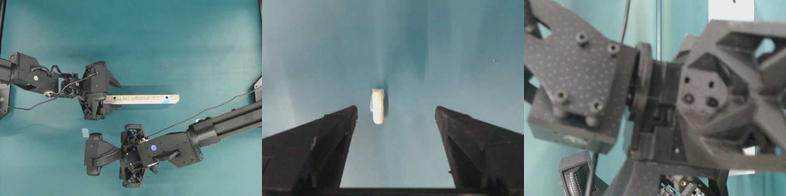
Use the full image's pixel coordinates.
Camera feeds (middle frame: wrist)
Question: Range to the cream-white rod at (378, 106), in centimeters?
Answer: 18.4 centimeters.

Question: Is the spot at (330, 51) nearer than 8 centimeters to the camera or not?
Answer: nope

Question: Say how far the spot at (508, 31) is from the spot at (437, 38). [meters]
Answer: About 0.045 meters, straight-line.

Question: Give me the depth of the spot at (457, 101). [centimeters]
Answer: 18.6 centimeters or so.

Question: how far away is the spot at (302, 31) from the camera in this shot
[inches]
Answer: Its depth is about 6.8 inches.

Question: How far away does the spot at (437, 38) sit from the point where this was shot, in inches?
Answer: Roughly 6.8 inches.

